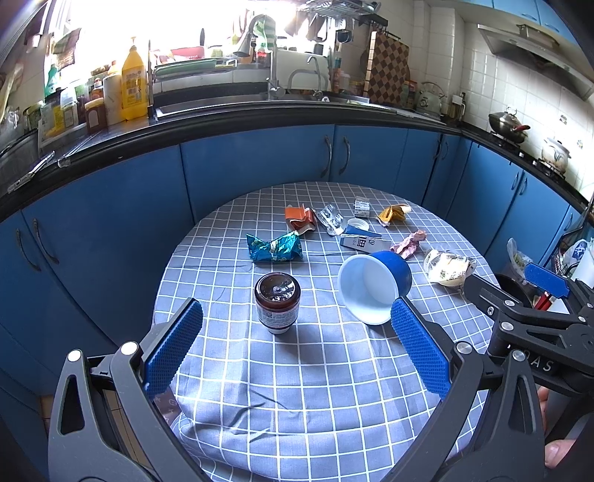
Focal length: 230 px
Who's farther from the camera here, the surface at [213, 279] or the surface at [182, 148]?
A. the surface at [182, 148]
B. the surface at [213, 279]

A

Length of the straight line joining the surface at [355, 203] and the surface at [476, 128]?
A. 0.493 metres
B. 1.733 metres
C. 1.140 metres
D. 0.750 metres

B

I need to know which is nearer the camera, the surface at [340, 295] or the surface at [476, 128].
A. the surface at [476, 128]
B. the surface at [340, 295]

B

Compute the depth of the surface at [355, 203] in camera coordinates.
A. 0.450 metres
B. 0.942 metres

A

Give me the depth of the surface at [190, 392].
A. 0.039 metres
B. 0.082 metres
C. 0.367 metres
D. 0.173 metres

D

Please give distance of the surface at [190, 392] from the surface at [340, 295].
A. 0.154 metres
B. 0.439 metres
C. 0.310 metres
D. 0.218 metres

D

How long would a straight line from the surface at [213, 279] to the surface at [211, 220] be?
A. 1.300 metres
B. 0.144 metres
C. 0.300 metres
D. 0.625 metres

B

